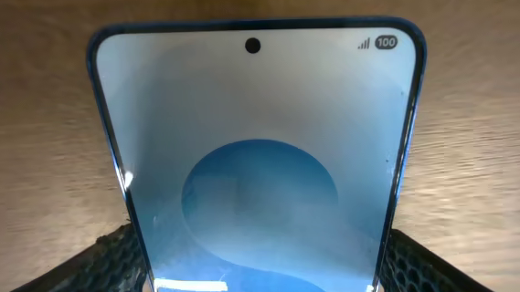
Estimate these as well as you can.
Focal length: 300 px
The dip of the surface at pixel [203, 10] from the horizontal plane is 0°.
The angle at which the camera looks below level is 67°.
